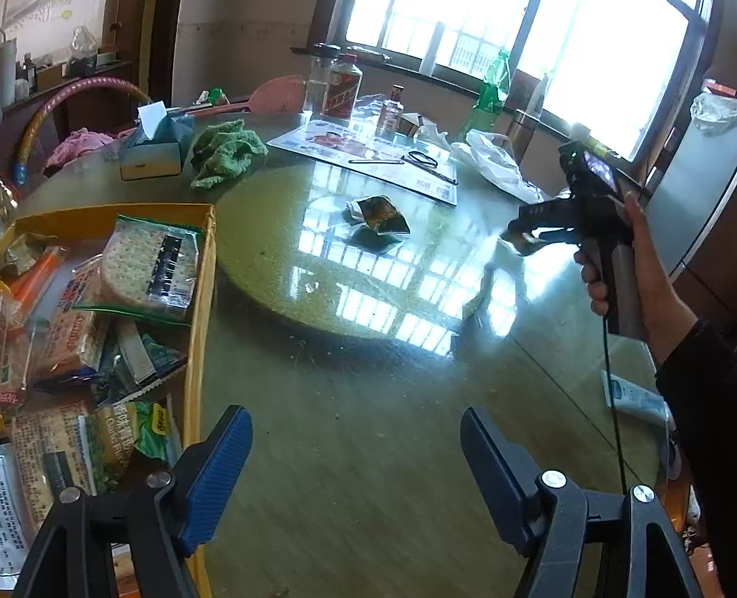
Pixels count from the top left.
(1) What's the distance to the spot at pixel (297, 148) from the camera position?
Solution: Around 50.7 centimetres.
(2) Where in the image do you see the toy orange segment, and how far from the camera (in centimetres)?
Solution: The camera can't see the toy orange segment from here.
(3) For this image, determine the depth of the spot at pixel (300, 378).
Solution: The depth is 25.6 centimetres.
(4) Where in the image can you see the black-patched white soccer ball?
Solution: I don't see any black-patched white soccer ball in this image.
